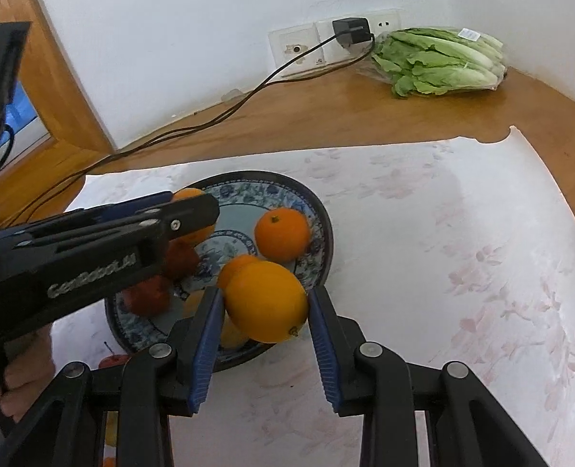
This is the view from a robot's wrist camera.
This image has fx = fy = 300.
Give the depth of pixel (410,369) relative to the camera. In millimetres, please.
About 75 mm
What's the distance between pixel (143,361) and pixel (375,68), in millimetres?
About 430 mm
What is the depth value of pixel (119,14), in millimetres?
About 313 mm
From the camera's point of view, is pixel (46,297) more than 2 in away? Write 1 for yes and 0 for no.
1
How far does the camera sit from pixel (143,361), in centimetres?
About 7.0 cm
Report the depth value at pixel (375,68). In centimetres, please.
About 36.0 cm
